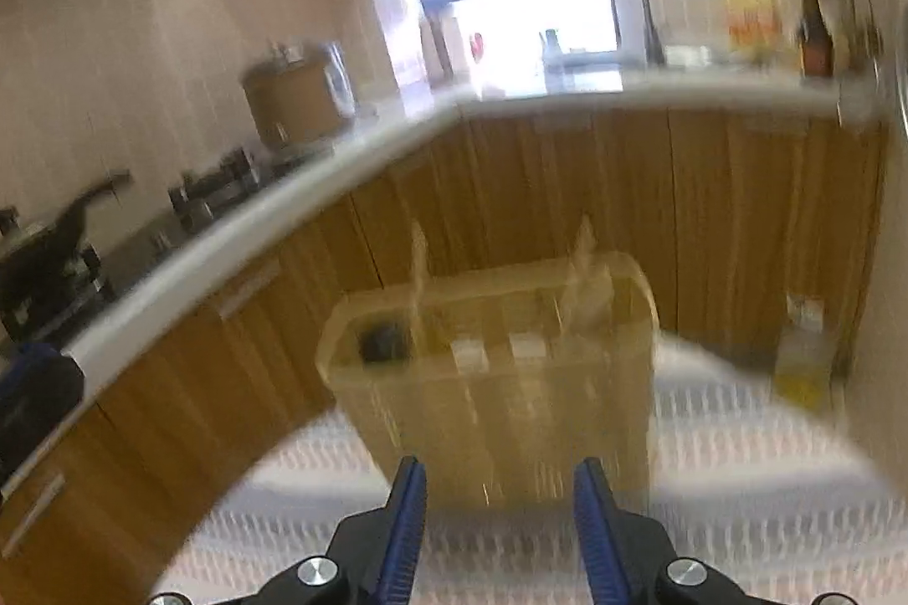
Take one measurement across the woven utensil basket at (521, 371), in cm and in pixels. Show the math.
Actual span ≈ 17.9 cm
Opposite edges: (330, 388), (652, 356)
Span in pixels = √((652 - 330)² + (388 - 356)²) = 324 px
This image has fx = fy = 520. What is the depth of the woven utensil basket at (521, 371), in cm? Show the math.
Depth = focal length × actual span / span in pixels = 520 × 17.9 / 324 = 28.7 cm
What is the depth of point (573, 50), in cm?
151.5
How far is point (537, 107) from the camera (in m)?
1.122
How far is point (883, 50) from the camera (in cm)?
66.6
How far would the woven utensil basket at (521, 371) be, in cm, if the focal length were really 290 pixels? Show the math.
Depth = focal length × actual span / span in pixels = 290 × 17.9 / 324 = 16.0 cm
